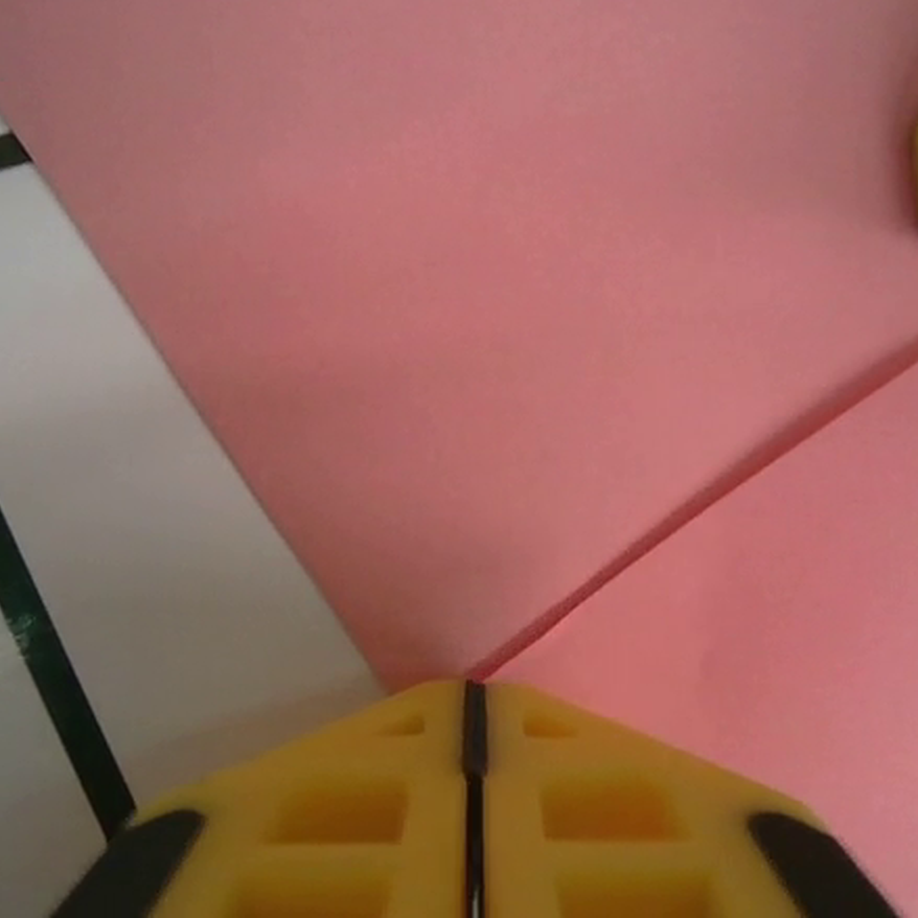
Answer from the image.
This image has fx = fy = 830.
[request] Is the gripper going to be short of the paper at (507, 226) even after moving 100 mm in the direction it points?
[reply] Nope
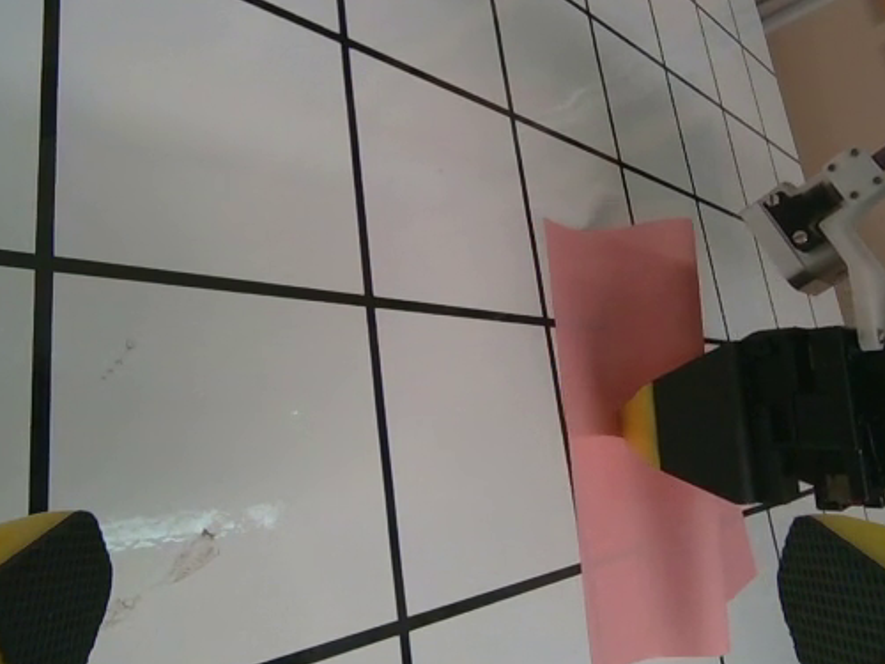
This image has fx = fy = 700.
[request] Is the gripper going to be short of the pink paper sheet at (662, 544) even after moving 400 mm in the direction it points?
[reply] Nope
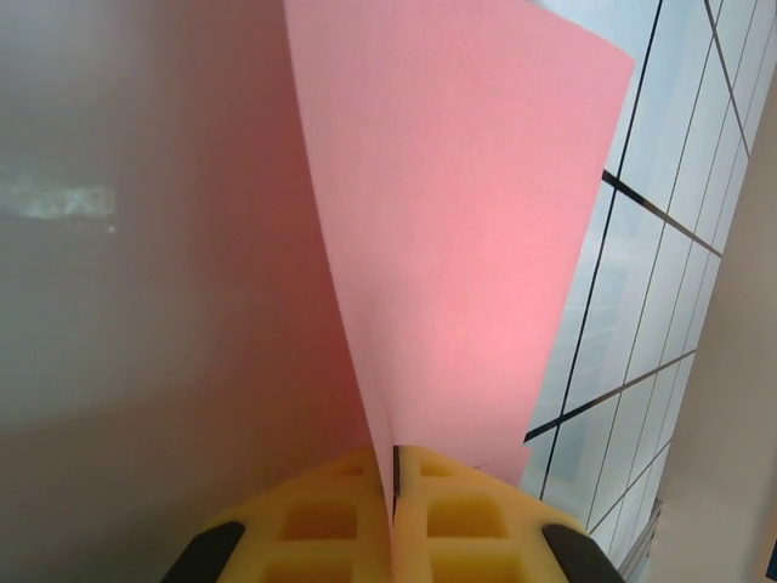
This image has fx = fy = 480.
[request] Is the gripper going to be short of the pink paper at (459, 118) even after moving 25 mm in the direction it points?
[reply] Yep
